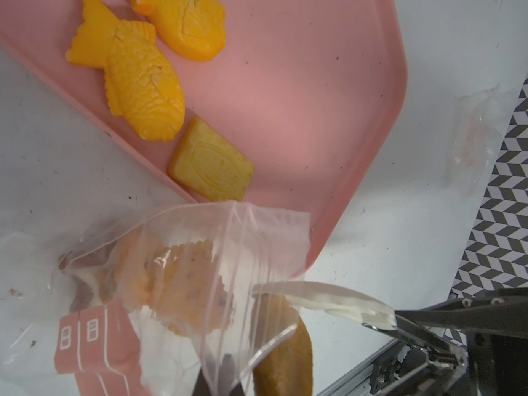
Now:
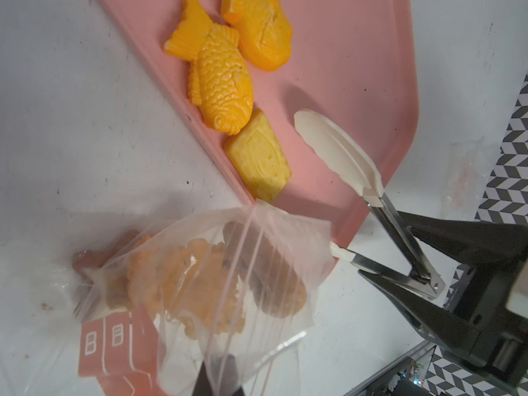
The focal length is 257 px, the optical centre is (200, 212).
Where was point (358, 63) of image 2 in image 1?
[324, 29]
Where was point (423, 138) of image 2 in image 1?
[418, 99]
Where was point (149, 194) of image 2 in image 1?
[84, 217]
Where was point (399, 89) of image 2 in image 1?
[382, 50]
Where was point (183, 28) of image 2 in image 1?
[83, 33]
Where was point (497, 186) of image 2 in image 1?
[517, 136]
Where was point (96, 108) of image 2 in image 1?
out of view
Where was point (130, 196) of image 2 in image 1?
[62, 224]
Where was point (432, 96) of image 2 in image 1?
[427, 49]
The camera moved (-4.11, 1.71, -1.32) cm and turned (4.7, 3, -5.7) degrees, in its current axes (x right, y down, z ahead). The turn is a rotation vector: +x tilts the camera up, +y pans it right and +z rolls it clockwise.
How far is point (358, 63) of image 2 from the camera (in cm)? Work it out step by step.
In image 1: (324, 29)
Lens distortion: small, but non-square pixels can throw off triangulation
Depth ≈ 21.7 cm
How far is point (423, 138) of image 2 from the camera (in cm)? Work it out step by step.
In image 1: (418, 99)
Lens distortion: small, but non-square pixels can throw off triangulation
Depth ≈ 32.8 cm
